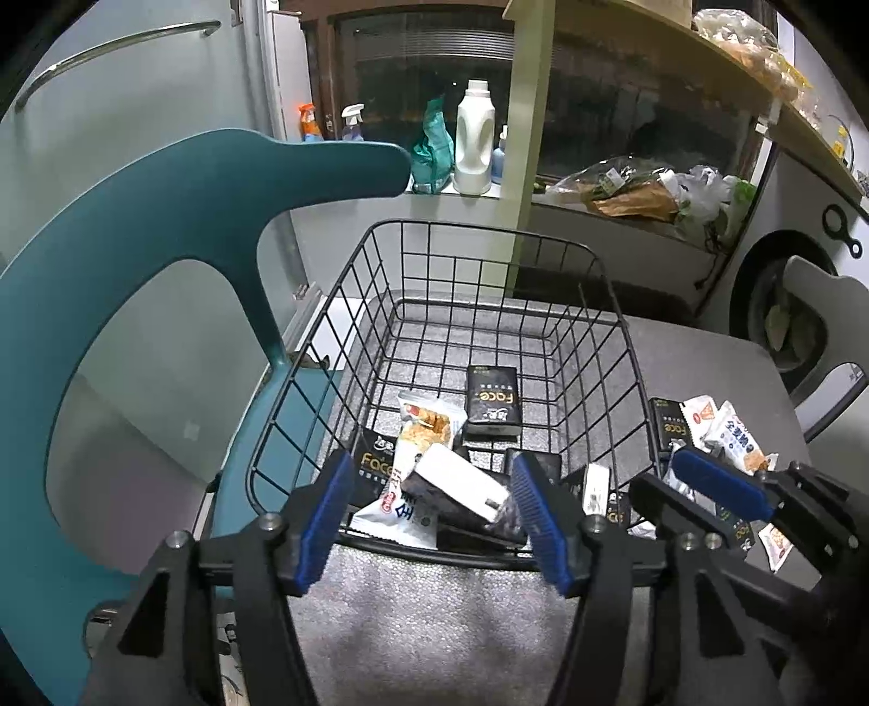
the white snack packet at (698, 410) to the bottle at (475, 126) dist	29.1 in
farther from lens, the black snack bar at (493, 403) or the bottle at (475, 126)	the bottle
object width the black snack bar at (493, 403)	1.8 in
the white snack packet at (698, 410) range from camera	10.5 in
